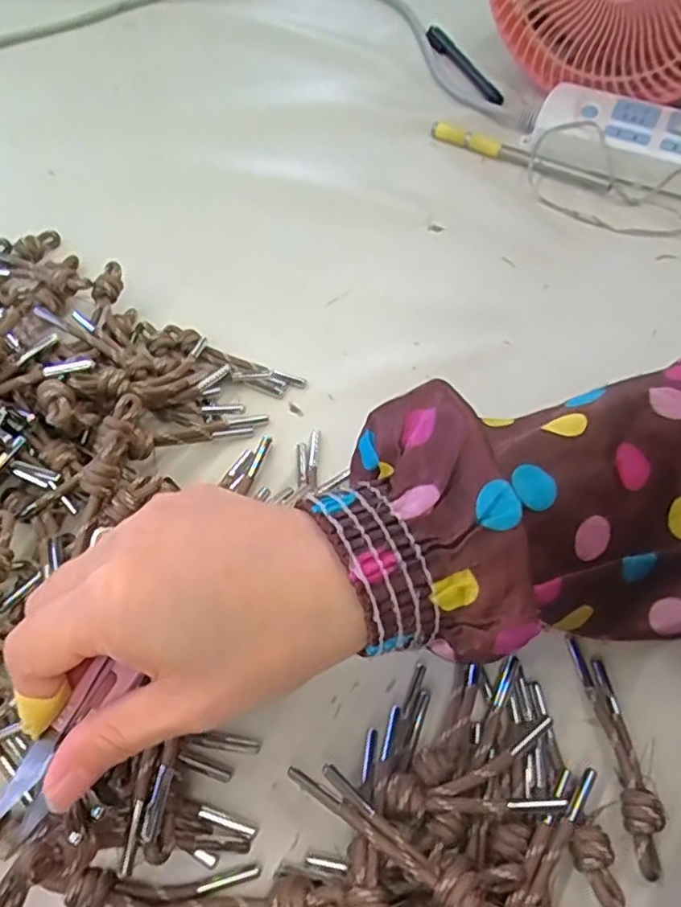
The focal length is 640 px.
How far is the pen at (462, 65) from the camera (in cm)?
60.3
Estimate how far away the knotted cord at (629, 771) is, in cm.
27.4
